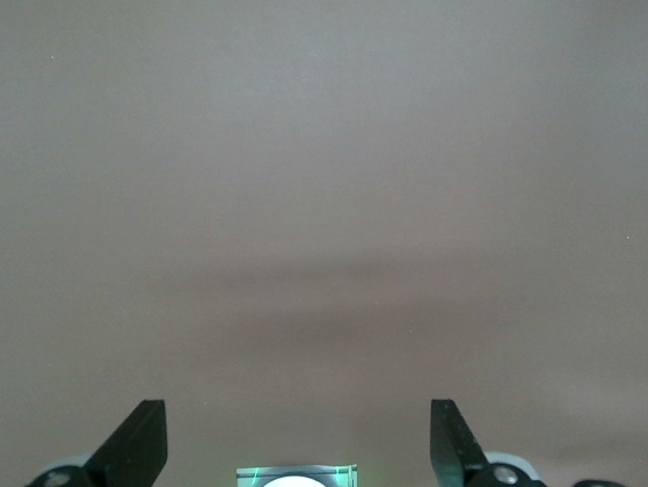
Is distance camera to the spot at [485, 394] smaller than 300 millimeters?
No.
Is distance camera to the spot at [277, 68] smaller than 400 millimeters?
No.
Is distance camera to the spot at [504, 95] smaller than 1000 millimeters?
Yes.
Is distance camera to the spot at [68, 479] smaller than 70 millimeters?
No.
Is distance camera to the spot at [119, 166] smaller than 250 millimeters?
No.
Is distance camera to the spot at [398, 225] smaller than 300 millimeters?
No.
